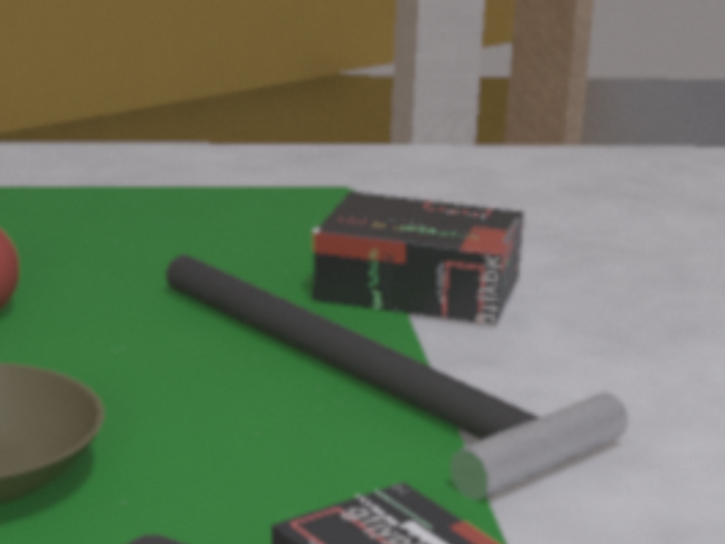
> Distance, the hammer near 417,386 to pixel 15,449? Measure in cm. No need to be exact. Format: JSON
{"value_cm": 22}
> Please determine how far apart pixel 491,496 and pixel 86,395 are. Measure in cm. No need to be exact. Format: JSON
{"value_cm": 21}
> please estimate depth for the hammer near 417,386
Measure in cm. No need to be exact. Format: JSON
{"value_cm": 87}
> What is the distance between the camera and pixel 15,449? Measure in cm. No need to be exact. Format: JSON
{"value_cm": 82}
> I want to know how far pixel 329,474 is from the camera. Measure in cm. No need to be exact. Format: JSON
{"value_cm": 81}
